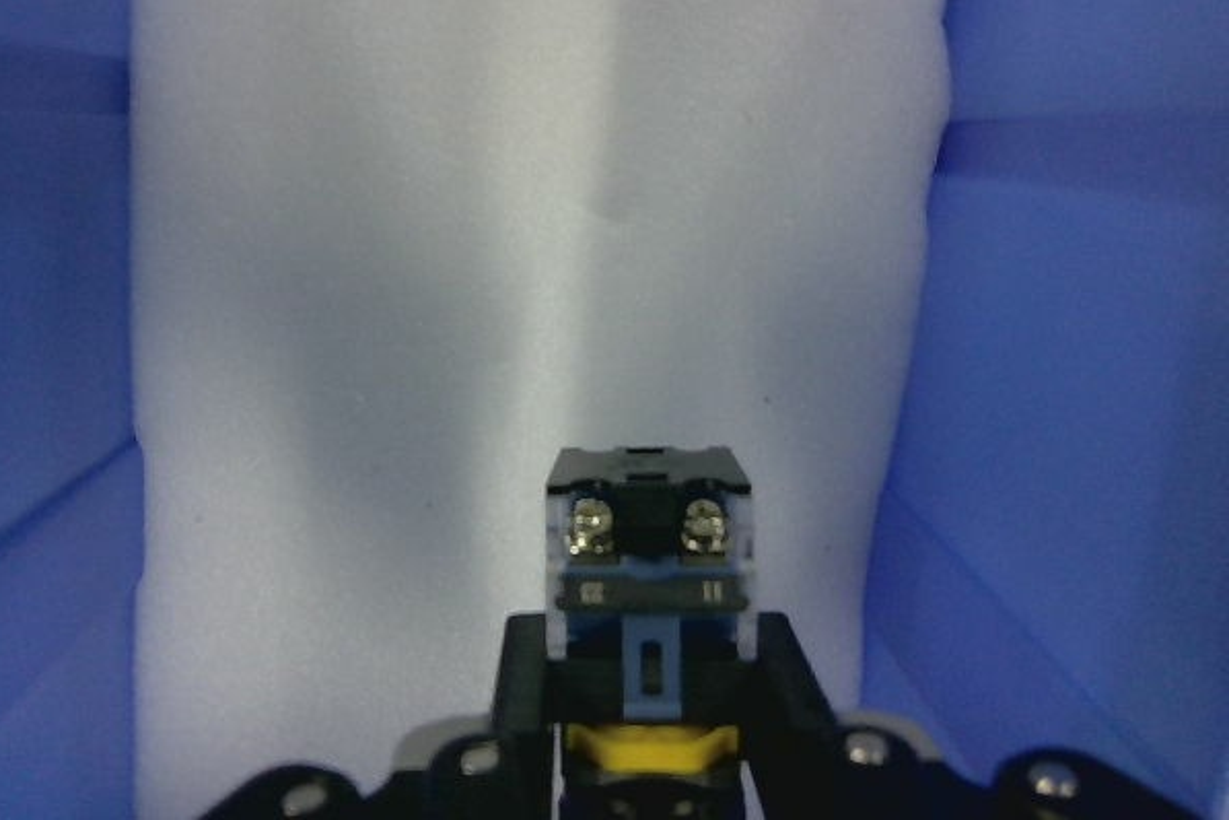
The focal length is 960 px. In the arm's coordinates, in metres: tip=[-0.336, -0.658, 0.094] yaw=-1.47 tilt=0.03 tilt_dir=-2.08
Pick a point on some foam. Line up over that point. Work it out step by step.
Foam: pixel (536, 134)
Where the gripper would land: (644, 670)
Error right in the picture: about -0.017 m
Error up in the picture: about 0.093 m
Picture right, in the arm's axes = (cos(yaw), sin(yaw)) = (cos(-1.47), sin(-1.47)) = (0.101, -0.995)
Picture up, in the arm's axes = (-sin(yaw), cos(yaw)) = (0.995, 0.101)
Move = error right * picture right + error up * picture up = -0.017 * (0.101, -0.995) + 0.093 * (0.995, 0.101) = (0.091, 0.026) m
Target = tip + move = (-0.336, -0.658) + (0.091, 0.026) = (-0.245, -0.632) m
Length of the move = sqrt(0.091^2 + 0.026^2) = 0.095 m
Lined up to begin with (within 0.02 m)? 0.095 >= 0.02, so no
